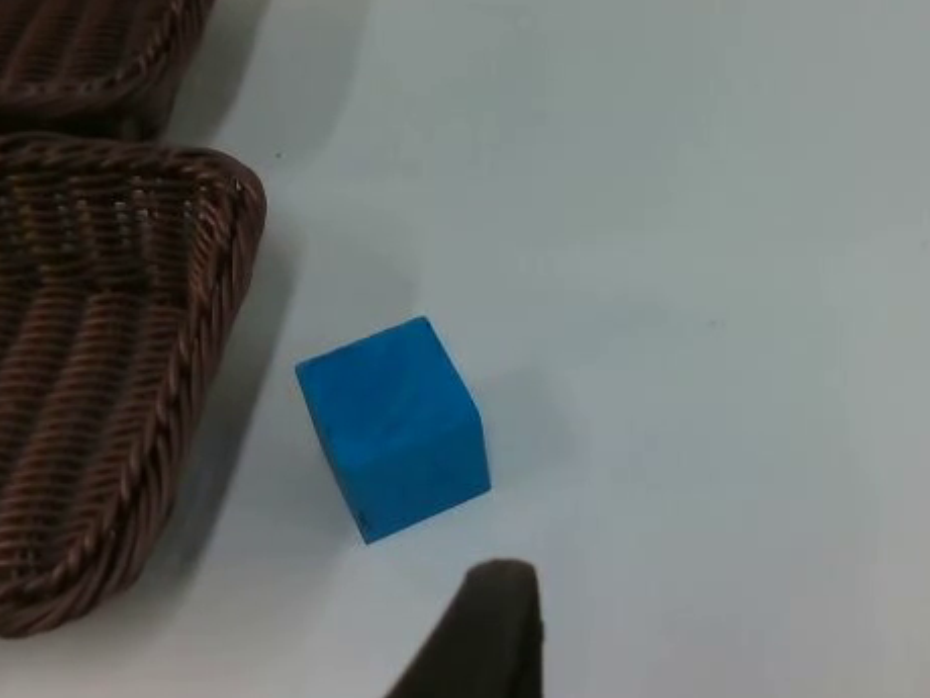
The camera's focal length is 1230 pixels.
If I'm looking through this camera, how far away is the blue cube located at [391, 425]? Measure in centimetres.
Looks like 40.7 cm.
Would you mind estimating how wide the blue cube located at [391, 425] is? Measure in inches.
I'd say 2.0 in.
